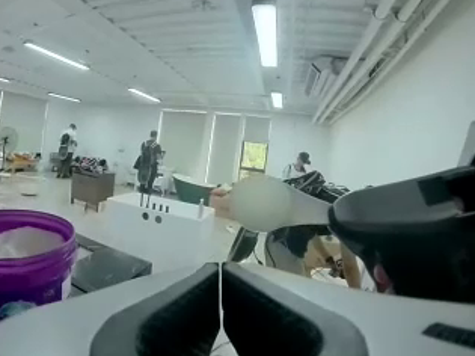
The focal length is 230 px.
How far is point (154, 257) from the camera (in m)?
2.797
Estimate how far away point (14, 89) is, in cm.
371.3
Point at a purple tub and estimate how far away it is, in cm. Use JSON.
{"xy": [41, 282], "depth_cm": 18.4}
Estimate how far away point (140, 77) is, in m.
4.485
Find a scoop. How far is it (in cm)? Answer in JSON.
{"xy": [266, 205], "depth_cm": 15.7}
